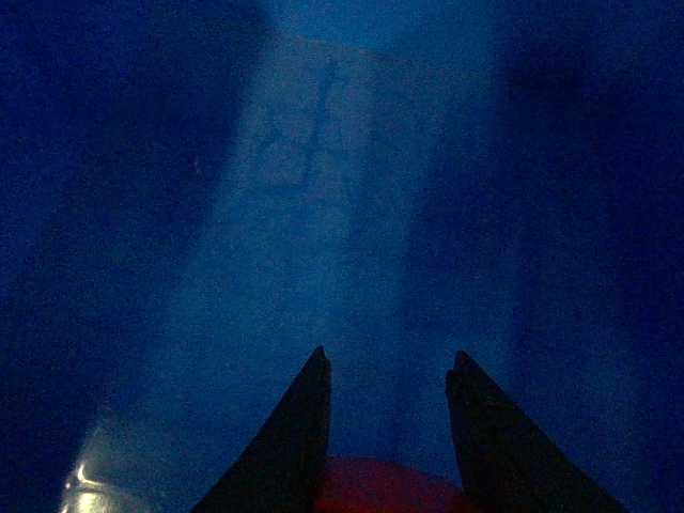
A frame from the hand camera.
Seen from the camera, the red block at pixel (385, 486) lies at a depth of 0.068 m.
The straight-line distance between the surface at (297, 258) and the surface at (607, 302) is 0.172 m.
Of the two, the surface at (195, 470) and the surface at (607, 302), the one nearest the camera is the surface at (195, 470).
Checking the surface at (297, 258) against the surface at (291, 404), the one with less depth is the surface at (291, 404).
